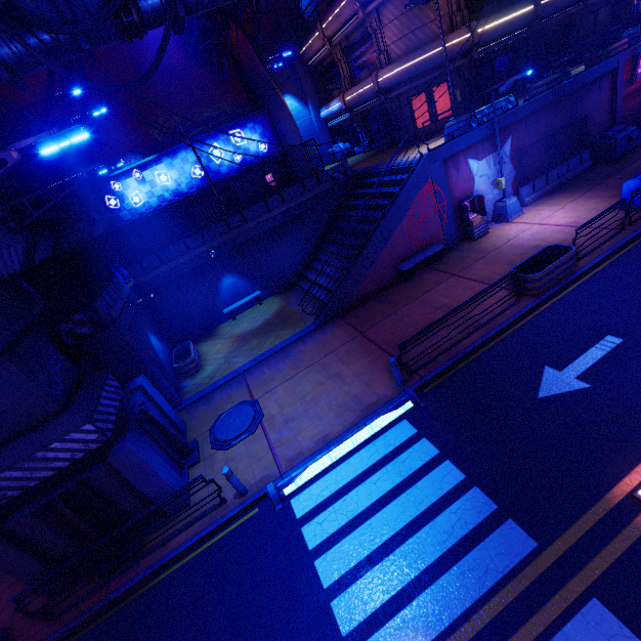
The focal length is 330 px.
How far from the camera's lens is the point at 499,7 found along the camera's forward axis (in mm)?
20180

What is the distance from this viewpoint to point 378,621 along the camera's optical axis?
231 inches

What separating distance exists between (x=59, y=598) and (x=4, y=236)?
9340 mm

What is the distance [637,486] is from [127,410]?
12.5 m

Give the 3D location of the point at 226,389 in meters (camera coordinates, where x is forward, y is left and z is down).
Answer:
(13.80, 3.94, 2.92)

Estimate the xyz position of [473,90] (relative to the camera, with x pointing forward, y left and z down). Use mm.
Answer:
(21040, -9851, -14758)

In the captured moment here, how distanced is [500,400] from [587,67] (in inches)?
832

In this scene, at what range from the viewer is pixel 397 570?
20.9 feet

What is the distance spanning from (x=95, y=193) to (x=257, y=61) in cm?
1439

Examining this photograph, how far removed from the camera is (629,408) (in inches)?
283

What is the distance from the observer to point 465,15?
19141 mm

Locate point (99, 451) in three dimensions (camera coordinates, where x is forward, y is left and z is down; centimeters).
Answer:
(856, 575, 341)

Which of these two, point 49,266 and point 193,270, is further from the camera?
point 193,270

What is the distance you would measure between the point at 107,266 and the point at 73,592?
12.9 meters

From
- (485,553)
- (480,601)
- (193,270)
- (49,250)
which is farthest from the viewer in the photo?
(193,270)

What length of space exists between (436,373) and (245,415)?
6.71 meters

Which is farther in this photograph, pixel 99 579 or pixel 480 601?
pixel 99 579

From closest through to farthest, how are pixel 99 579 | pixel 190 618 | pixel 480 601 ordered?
pixel 480 601, pixel 190 618, pixel 99 579

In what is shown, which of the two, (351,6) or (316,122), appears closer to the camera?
(351,6)

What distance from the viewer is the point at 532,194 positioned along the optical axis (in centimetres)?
1729

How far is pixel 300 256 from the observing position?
20477mm

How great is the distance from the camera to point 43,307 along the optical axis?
12.6 metres

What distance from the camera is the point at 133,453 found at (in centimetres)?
829
